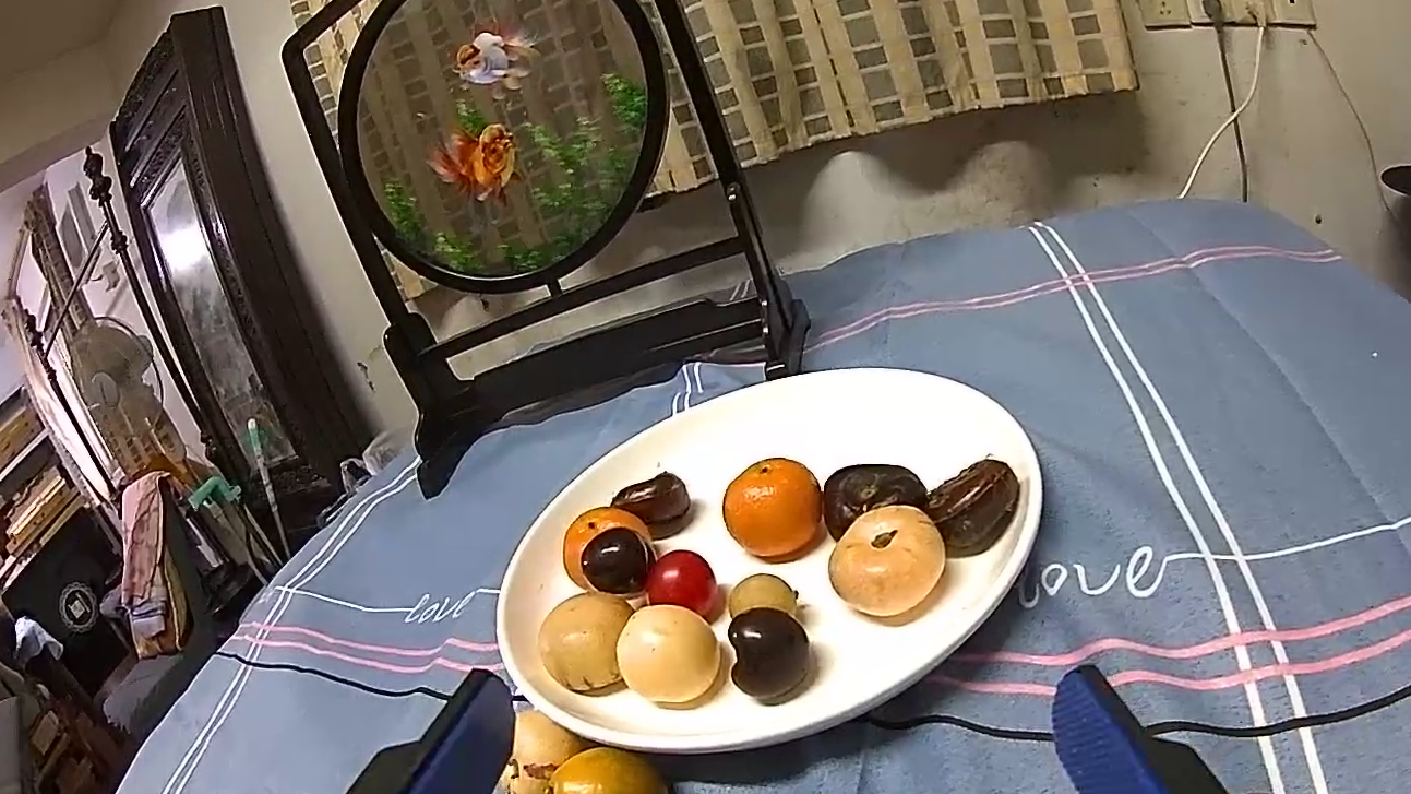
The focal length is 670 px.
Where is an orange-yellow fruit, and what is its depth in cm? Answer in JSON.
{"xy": [775, 495], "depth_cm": 29.3}
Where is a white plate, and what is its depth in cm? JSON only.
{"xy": [829, 421], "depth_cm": 37.6}
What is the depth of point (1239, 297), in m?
0.344
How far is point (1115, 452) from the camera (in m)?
0.276
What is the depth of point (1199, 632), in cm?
18.8
